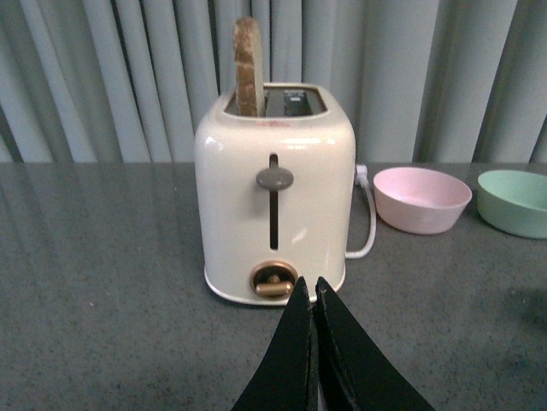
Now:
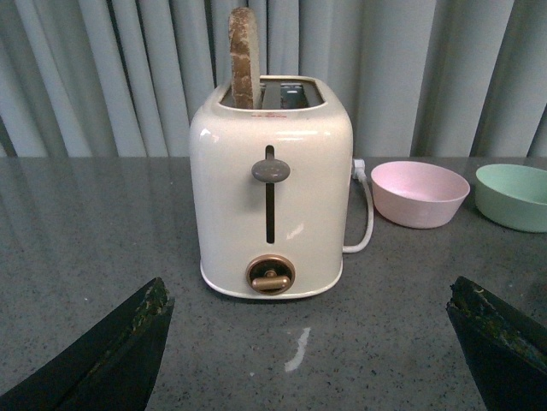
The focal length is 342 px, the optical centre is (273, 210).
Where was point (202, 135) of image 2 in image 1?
[207, 143]
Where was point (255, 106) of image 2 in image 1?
[258, 114]
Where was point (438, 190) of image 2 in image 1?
[440, 196]
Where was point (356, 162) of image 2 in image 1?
[359, 168]
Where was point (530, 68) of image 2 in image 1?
[531, 74]
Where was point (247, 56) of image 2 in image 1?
[251, 65]
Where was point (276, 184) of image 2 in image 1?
[280, 191]
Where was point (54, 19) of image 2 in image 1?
[61, 27]
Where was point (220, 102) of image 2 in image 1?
[225, 110]
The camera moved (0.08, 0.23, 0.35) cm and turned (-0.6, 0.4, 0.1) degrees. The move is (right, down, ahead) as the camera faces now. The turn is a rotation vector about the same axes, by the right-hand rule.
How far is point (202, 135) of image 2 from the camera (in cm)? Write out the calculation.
Match in image 1: (207, 143)
Lens distortion: small
Without the rotation = (207, 143) rotated by (0.6, -0.4, -0.1) degrees = (204, 139)
Parallax in y = 139 - 135 = 4 px, too small to triangulate
Depth ≈ 23.8 cm
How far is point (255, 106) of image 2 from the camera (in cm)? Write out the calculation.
Match in image 1: (258, 114)
Lens distortion: small
Without the rotation = (258, 114) rotated by (0.6, -0.4, -0.1) degrees = (255, 110)
Parallax in y = 110 - 106 = 4 px, too small to triangulate
Depth ≈ 30.7 cm
